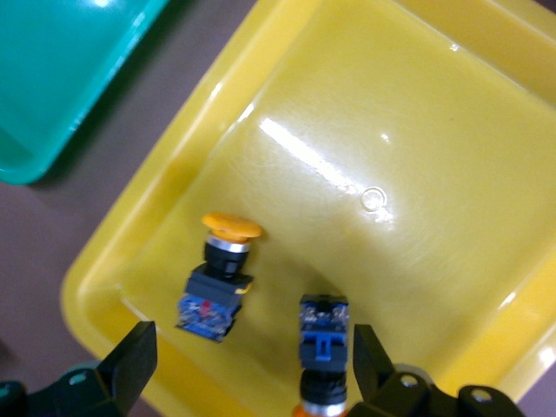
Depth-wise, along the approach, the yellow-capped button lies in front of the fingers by 51 mm.
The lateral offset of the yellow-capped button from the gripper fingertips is 19 mm to the left.
